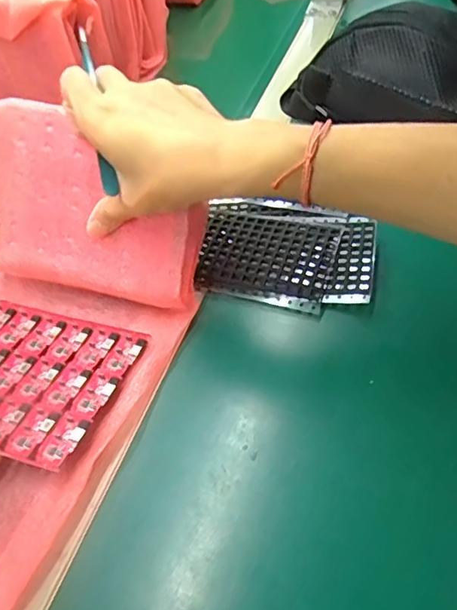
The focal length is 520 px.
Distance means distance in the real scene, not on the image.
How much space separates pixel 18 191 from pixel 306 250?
0.212m

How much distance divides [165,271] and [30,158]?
126 mm

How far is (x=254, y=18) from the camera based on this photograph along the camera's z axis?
2.888 ft

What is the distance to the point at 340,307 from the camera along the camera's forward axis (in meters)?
0.385

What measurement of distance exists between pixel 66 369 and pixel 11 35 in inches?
12.16

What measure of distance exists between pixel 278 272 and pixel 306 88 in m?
0.224

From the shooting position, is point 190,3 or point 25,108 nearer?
point 25,108

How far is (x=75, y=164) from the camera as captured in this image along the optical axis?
15.32 inches

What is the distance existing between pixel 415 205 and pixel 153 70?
0.430m

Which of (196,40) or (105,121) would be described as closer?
(105,121)

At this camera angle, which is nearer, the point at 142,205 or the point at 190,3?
the point at 142,205

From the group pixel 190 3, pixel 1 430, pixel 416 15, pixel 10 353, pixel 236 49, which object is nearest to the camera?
pixel 1 430

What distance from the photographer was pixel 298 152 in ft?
0.914

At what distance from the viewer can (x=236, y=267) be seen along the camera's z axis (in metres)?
0.402

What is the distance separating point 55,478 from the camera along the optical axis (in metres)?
0.322

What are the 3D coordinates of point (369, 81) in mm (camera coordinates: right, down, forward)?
(130, -200, 478)

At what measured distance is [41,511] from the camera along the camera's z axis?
31.2cm

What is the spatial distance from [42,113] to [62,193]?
0.174 ft

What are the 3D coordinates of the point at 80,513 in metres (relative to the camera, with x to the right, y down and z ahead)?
(-0.085, 0.123, 0.307)

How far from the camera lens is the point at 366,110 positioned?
493 millimetres

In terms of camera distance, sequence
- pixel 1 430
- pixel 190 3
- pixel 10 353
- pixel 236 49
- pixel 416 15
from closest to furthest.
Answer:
pixel 1 430, pixel 10 353, pixel 416 15, pixel 190 3, pixel 236 49

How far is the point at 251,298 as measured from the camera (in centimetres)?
39.2

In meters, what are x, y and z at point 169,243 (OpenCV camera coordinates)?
(-0.038, -0.040, 0.367)
